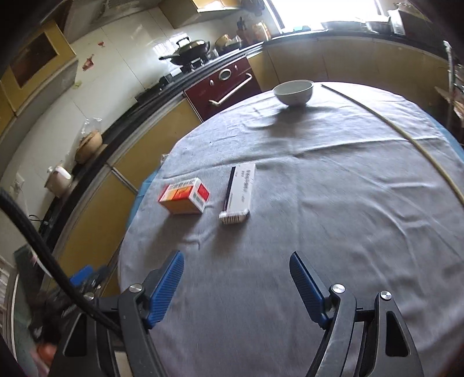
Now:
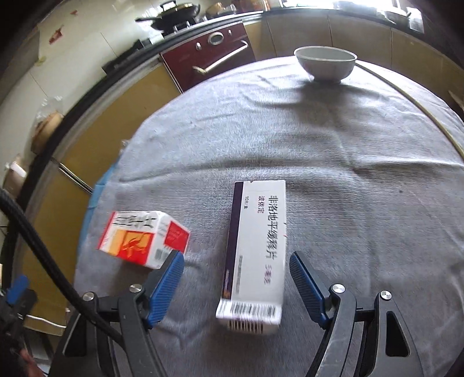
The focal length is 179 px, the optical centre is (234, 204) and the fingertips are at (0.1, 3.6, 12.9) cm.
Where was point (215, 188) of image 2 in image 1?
[223, 173]
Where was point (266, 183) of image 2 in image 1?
[245, 165]
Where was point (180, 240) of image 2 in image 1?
[204, 194]
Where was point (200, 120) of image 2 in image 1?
[215, 141]
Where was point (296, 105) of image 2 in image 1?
[271, 127]
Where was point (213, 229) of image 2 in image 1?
[221, 190]
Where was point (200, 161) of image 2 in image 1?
[216, 162]
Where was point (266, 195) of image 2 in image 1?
[245, 170]
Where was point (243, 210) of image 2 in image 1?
[234, 178]
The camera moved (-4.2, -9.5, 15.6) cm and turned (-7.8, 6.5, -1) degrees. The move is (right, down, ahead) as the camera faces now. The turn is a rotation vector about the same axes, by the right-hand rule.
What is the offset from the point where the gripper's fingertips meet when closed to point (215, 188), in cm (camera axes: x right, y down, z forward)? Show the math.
In image 1: (223, 173)
Lens distortion: small
Without the rotation = (223, 173) rotated by (7.8, -6.5, 1) degrees = (202, 146)
Disparity in y = 146 - 188 = -42 px
Pixels from centre = 146 - 204 = -58 px
Depth = (focal length * move down - pixels from centre * move ahead) / disparity = (179 * (-9.5) - (-58) * 15.6) / (-42) = (-1700.5 - (-904.8)) / (-42) = -795.7 / (-42) = 18.9 cm
Right of the camera = (x - centre x) * depth / focal length = (215 - 234) * 18.9 / 179 = -2.0 cm
Down from the camera = (y - centre y) * depth / focal length = (188 - 204) * 18.9 / 179 = -1.7 cm
Offset = (right, down, depth) - fingertips = (-2.0, -1.7, 18.9) - (0.1, 3.6, 12.9) = (-2.1, -5.3, 6.0) cm
Between the fingers? no
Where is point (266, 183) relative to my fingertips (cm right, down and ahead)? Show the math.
In image 1: (245, 165)
Lens distortion: small
Without the rotation = (245, 165) rotated by (7.8, -6.5, 1) degrees = (226, 139)
Disparity in y = 139 - 183 = -44 px
Pixels from centre = 139 - 204 = -65 px
Depth = (focal length * move down - pixels from centre * move ahead) / disparity = (179 * (-9.5) - (-65) * 15.6) / (-44) = (-1700.5 - (-1014)) / (-44) = -686.5 / (-44) = 15.6 cm
Right of the camera = (x - centre x) * depth / focal length = (266 - 234) * 15.6 / 179 = 2.8 cm
Down from the camera = (y - centre y) * depth / focal length = (183 - 204) * 15.6 / 179 = -1.8 cm
Offset = (right, down, depth) - fingertips = (2.8, -1.8, 15.6) - (0.1, 3.6, 12.9) = (2.7, -5.4, 2.7) cm
Between the fingers? no
